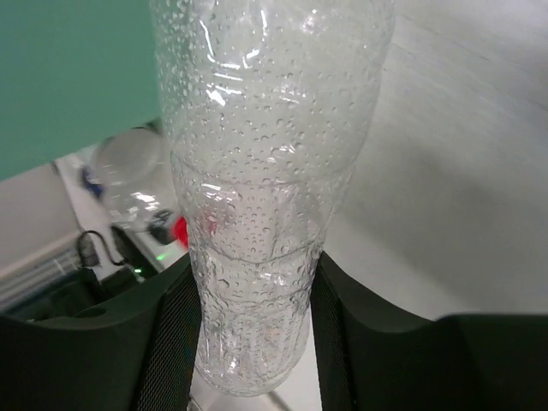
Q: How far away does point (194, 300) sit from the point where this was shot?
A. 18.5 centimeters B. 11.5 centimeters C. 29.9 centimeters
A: B
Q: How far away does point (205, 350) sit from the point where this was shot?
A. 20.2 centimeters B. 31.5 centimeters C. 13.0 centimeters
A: C
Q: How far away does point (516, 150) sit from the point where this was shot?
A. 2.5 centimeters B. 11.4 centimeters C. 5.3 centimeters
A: B
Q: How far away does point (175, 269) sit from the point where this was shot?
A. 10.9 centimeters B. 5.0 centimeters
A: A
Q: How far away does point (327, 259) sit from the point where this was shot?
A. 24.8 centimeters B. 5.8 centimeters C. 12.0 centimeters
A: C
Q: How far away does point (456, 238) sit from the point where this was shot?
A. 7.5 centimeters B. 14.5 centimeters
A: B
